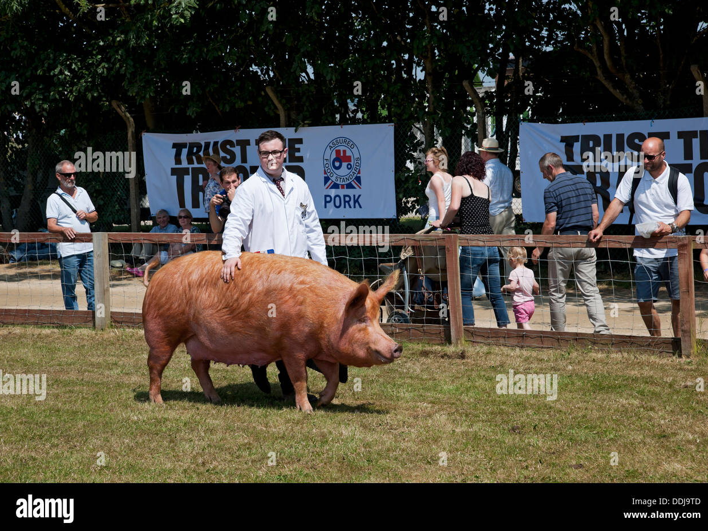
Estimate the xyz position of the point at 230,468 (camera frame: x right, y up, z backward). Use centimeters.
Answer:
(-72, -118, -460)

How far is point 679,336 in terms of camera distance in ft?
24.1

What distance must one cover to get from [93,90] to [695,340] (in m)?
11.4

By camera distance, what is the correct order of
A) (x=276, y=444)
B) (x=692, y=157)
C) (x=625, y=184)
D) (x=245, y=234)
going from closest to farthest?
(x=276, y=444) < (x=245, y=234) < (x=625, y=184) < (x=692, y=157)

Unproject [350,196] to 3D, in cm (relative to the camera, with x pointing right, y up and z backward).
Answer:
(-6, 116, -1323)

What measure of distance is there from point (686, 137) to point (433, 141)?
392 cm

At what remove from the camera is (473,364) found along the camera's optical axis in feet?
24.1

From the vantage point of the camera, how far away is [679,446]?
16.0 feet

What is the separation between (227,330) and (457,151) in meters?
8.45

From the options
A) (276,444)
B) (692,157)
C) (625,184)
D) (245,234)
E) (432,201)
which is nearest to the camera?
(276,444)

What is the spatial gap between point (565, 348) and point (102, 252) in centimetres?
546

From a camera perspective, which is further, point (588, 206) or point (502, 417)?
point (588, 206)

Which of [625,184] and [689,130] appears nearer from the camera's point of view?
[625,184]

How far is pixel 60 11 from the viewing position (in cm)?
1537

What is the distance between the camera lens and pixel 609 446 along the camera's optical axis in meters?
4.90

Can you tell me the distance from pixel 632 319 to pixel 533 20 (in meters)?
5.35

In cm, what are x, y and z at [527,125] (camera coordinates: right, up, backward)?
(270, 218, -1226)

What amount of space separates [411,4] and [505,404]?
892cm

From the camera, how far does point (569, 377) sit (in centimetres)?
665

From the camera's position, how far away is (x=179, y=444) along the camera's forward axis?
5.04 metres

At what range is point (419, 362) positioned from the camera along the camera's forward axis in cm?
753

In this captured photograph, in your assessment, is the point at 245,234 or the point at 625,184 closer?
the point at 245,234

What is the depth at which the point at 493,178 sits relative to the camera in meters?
10.2
